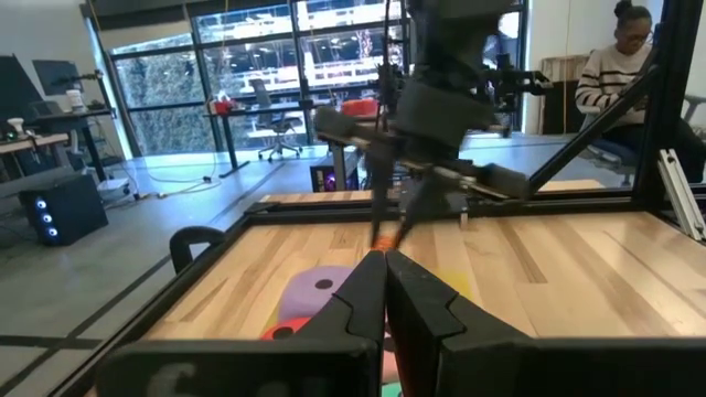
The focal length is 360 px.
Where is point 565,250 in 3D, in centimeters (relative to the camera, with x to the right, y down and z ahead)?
(30.4, 7.1, 51.4)

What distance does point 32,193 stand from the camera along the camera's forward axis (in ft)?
9.140

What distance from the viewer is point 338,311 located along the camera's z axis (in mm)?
68

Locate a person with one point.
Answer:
(631, 66)

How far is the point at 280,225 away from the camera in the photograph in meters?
0.709

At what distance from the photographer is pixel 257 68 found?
4336 mm

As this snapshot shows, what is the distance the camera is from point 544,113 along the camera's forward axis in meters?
3.866

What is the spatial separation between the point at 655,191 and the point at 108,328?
224.9cm

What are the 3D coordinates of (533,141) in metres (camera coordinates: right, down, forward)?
(1.962, -0.663, 3.923)

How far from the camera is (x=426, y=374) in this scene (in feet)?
0.223

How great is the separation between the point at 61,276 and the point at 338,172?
2.072 m

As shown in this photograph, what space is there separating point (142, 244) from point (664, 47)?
123.86 inches

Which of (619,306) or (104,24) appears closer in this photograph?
(619,306)

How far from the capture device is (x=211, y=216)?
10.464ft

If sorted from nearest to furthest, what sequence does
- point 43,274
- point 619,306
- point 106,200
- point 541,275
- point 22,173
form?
point 619,306, point 541,275, point 43,274, point 22,173, point 106,200

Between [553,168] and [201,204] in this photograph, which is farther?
[201,204]

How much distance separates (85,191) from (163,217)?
26.68 inches

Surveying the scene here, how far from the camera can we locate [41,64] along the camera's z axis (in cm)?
358.4
